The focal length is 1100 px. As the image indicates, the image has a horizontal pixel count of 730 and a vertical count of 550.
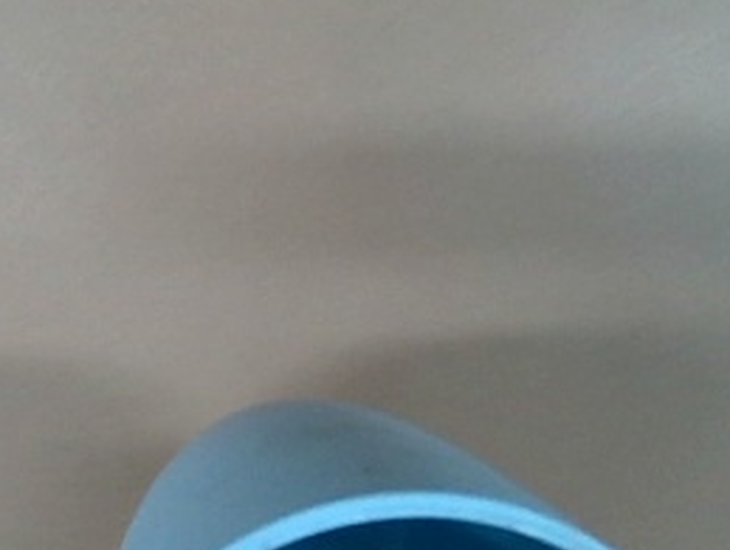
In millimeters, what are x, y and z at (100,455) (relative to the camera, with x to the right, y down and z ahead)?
(-70, 48, 283)

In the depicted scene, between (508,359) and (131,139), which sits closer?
(131,139)

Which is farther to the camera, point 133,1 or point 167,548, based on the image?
point 133,1

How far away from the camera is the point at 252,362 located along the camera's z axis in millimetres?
288

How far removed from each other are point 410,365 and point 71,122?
10.9 centimetres

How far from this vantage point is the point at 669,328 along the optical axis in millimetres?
307

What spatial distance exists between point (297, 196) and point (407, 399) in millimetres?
62

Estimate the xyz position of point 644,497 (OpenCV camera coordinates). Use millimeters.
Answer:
(74, 61, 311)

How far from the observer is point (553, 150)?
0.296m

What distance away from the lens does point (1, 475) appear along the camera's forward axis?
0.916 ft

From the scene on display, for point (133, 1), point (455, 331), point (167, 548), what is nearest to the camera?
point (167, 548)

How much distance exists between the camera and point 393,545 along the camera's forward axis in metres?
0.249

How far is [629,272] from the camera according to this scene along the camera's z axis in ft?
0.994

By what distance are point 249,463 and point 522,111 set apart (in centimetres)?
15.9

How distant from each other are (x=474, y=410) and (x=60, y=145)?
5.10 inches

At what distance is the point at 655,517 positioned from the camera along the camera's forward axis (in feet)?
1.026

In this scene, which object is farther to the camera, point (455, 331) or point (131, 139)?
point (455, 331)

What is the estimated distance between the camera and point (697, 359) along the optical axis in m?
0.309

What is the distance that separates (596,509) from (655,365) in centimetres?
4.2

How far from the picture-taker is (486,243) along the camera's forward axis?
0.969 ft

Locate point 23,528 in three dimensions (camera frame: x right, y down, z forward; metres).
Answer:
(-0.091, 0.068, 0.282)

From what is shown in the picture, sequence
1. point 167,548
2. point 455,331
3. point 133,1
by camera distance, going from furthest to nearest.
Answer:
point 455,331
point 133,1
point 167,548
